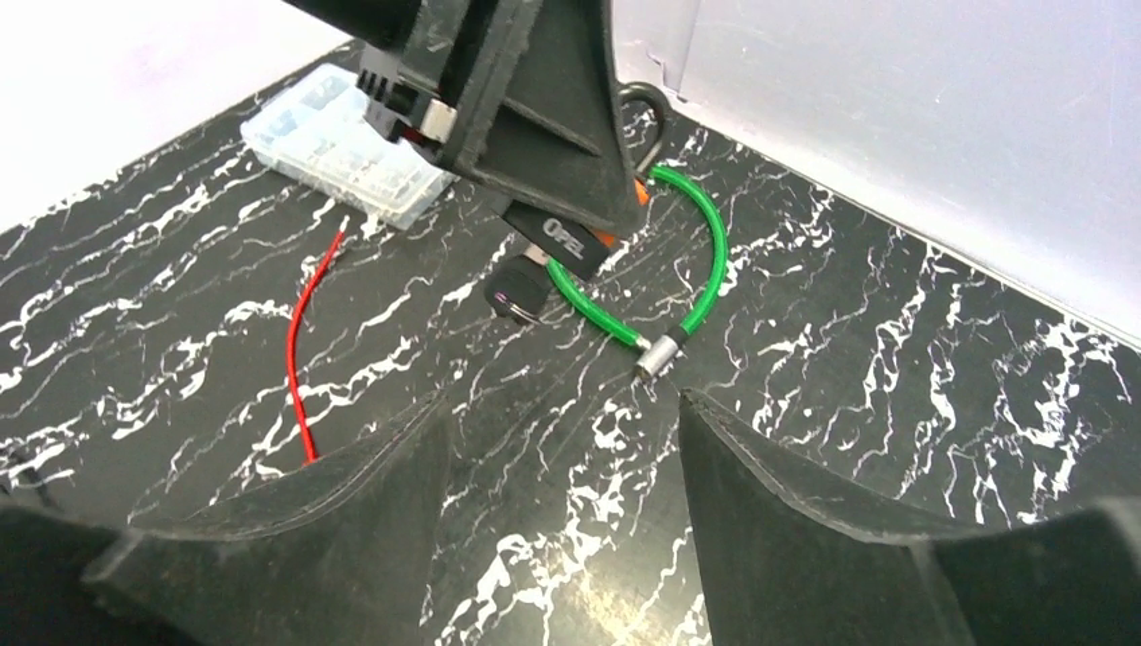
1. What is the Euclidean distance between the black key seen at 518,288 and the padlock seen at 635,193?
56 mm.
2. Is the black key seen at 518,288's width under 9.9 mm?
No.
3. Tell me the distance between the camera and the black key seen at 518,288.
223 mm.
